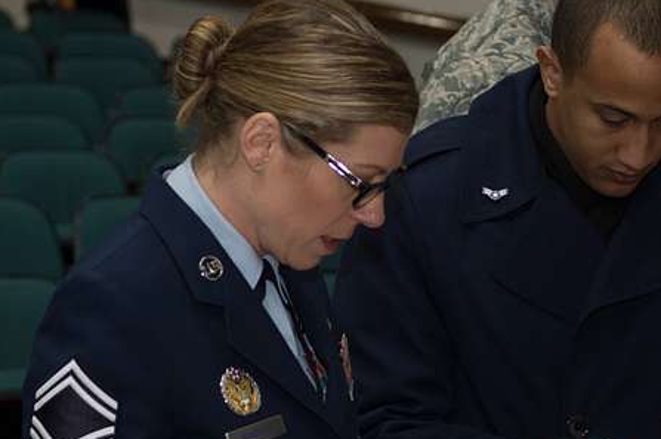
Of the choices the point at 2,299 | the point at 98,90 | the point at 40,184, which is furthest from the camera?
the point at 98,90

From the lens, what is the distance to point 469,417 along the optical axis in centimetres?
248

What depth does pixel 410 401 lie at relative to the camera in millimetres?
2429

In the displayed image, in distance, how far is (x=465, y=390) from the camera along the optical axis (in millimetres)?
2478

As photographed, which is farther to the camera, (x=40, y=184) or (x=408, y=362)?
(x=40, y=184)

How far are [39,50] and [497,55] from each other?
22.6 ft

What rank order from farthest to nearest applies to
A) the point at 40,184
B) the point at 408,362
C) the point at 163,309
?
the point at 40,184
the point at 408,362
the point at 163,309

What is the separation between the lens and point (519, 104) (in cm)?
252

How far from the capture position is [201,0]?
1329cm

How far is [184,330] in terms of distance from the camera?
197cm

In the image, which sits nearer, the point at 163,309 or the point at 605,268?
the point at 163,309

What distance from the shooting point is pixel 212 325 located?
2.00 m

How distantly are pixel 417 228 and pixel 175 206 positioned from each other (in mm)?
519

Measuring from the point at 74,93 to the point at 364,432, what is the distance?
5990 mm

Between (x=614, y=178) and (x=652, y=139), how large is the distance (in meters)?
0.08

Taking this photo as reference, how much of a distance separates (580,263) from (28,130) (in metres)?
5.18

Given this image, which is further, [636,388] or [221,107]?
[636,388]

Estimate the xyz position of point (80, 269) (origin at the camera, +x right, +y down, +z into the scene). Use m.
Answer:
(-0.26, 0.05, 1.96)

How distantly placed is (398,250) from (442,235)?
62mm

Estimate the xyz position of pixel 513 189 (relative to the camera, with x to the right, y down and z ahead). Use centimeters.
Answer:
(24, -4, 246)

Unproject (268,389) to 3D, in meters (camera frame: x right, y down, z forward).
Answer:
(-0.07, 0.19, 2.03)

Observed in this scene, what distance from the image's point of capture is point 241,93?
2.03 m

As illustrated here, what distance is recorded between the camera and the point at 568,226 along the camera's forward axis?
97.0 inches
